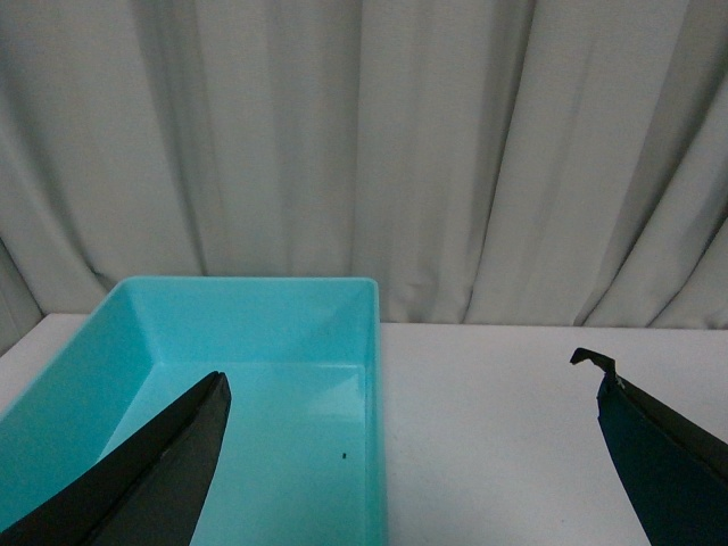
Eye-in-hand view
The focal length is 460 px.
Report the depth value at the turquoise plastic bin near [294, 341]. (in metres)

0.456

Which direction and how far sideways to align the fingertips with the turquoise plastic bin? (in metres)

left by 0.078

